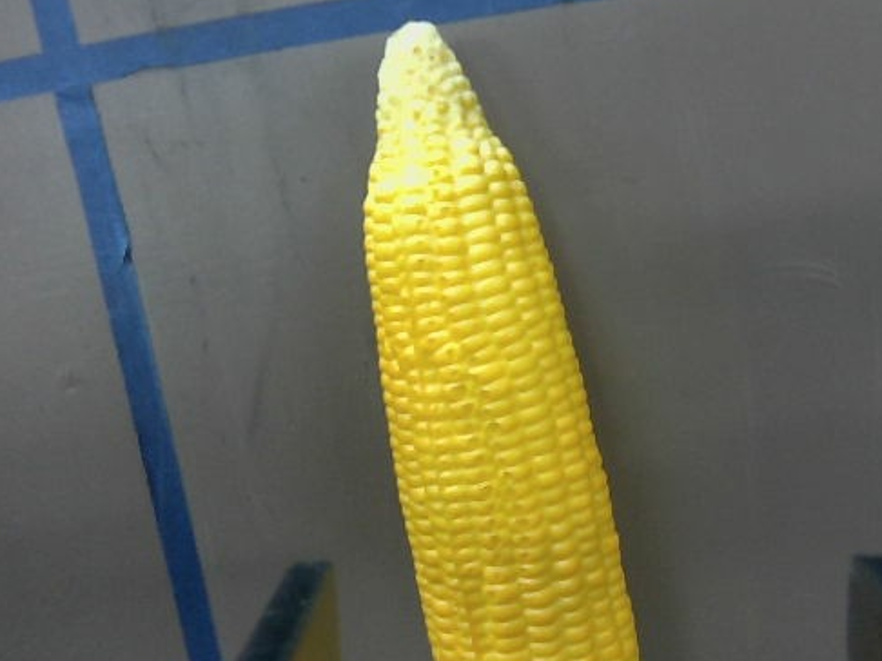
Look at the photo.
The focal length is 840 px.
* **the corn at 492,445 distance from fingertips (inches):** 1.5
